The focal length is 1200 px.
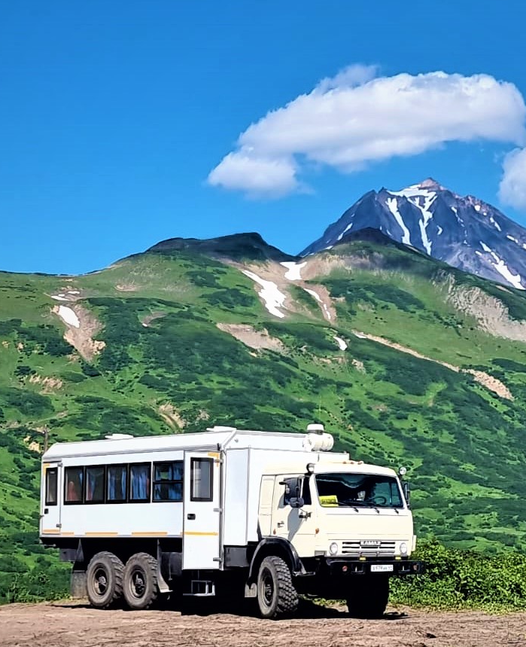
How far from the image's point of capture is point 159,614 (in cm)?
2550

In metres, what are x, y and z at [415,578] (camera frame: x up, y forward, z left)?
(-6.56, 30.55, -3.93)

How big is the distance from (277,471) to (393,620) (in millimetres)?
4010

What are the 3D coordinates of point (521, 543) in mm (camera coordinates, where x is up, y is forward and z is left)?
(-13826, 74385, -16284)

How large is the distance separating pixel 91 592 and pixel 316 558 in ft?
25.1

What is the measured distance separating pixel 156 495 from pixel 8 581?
24.3 meters

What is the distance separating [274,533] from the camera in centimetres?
2336

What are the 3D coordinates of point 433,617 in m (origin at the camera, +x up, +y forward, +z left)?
(-6.25, 25.14, -3.61)

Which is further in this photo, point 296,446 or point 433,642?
point 296,446

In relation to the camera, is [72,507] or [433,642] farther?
[72,507]

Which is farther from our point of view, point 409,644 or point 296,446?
point 296,446

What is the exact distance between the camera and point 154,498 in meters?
26.1

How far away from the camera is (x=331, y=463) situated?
23.6 metres

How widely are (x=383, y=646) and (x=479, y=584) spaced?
418 inches

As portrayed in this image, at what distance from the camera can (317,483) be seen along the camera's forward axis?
2279 centimetres

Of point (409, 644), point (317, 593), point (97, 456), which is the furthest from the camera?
point (97, 456)

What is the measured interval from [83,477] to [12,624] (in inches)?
184

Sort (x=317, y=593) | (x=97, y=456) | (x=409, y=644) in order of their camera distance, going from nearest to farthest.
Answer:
(x=409, y=644), (x=317, y=593), (x=97, y=456)

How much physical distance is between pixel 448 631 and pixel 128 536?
8203 millimetres

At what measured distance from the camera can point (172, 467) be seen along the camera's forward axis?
25.6 m

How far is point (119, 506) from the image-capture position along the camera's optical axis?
88.8ft

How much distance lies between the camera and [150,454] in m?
26.4

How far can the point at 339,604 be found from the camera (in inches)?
1106
